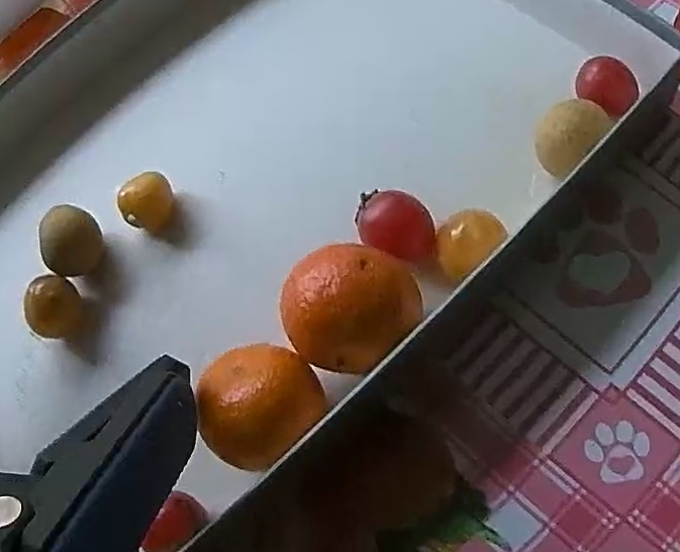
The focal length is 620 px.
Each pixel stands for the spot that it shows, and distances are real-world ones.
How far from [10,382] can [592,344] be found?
0.687 feet

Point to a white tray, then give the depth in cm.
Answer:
(289, 36), 25.0 cm

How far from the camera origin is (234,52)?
9.99 inches

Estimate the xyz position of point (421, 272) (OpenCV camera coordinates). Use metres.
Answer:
(0.025, -0.001, 0.192)

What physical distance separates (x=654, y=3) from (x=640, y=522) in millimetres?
204

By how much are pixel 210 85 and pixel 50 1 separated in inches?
3.93

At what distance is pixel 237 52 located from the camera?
25.3cm

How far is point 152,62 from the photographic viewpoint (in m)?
0.26

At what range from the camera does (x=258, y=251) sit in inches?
8.32

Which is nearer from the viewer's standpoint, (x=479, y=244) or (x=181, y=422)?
(x=181, y=422)

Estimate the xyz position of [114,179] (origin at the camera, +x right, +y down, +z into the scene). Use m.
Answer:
(-0.093, -0.037, 0.241)

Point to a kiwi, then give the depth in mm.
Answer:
[70, 239], 209 mm

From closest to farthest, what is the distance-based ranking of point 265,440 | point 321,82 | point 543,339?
point 265,440, point 543,339, point 321,82

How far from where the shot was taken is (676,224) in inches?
7.10

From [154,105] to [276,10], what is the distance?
68 millimetres

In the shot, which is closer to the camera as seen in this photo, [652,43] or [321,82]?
[652,43]

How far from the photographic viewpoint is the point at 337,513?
17.5 centimetres

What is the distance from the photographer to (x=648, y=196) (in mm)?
187

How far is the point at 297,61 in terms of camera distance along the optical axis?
0.24 m
